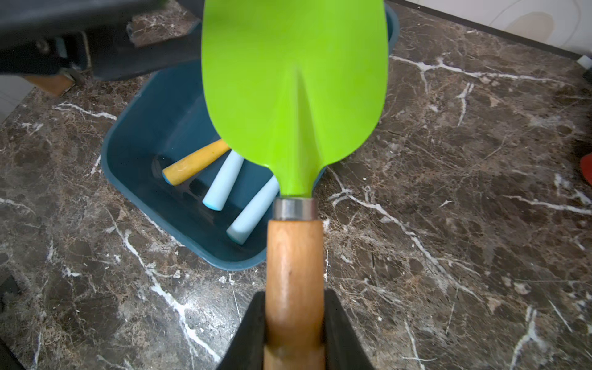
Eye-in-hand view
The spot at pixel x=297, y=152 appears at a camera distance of 81 mm.
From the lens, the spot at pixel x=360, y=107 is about 82 mm away.
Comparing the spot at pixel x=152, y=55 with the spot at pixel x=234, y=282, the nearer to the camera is the spot at pixel x=152, y=55.
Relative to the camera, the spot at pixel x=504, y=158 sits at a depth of 268 mm.
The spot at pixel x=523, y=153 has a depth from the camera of 267 mm.
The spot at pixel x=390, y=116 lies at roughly 299 mm from the camera.
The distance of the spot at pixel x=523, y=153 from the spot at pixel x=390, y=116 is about 169 mm.
